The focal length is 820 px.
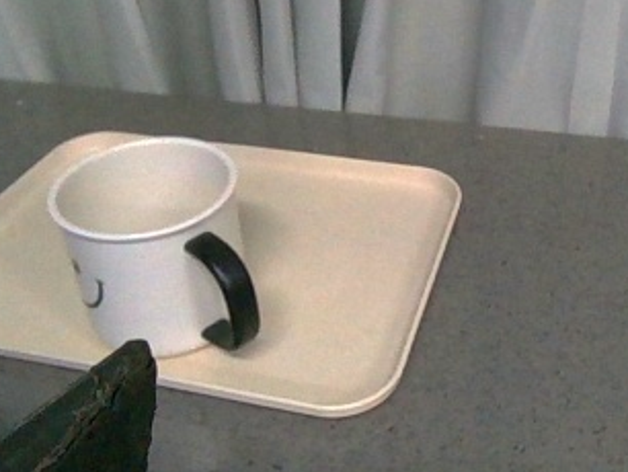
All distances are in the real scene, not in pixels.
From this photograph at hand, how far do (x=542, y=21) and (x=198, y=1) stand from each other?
0.289 metres

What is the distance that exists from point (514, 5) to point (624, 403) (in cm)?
30.0

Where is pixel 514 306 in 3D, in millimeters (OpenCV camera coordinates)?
(115, 41, 464)

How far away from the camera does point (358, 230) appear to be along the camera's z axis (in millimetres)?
540

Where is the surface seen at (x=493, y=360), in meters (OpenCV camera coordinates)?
(0.096, 0.066, 0.431)

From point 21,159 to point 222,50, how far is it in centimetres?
17.7

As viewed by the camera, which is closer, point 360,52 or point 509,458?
point 509,458

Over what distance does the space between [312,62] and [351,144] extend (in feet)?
0.263

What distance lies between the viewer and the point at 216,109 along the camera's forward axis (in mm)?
705

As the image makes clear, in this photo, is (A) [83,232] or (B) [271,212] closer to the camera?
(A) [83,232]

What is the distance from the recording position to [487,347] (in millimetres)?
438

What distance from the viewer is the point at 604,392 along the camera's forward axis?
404 mm

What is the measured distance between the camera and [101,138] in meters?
0.657

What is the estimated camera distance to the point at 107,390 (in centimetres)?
9.2

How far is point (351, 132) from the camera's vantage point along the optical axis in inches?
25.65

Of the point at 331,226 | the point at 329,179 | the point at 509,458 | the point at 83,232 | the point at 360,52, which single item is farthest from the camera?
the point at 360,52

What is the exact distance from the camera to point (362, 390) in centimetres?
42.2

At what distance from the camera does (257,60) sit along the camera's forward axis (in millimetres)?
687

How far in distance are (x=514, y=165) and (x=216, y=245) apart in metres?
0.273

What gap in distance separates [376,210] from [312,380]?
0.529ft

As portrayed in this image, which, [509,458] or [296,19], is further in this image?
[296,19]

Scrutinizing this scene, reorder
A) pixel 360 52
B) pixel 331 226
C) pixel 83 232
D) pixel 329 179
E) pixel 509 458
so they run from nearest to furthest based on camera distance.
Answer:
pixel 509 458 → pixel 83 232 → pixel 331 226 → pixel 329 179 → pixel 360 52

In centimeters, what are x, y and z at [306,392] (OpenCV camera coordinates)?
(-0.3, 7.9, 42.5)
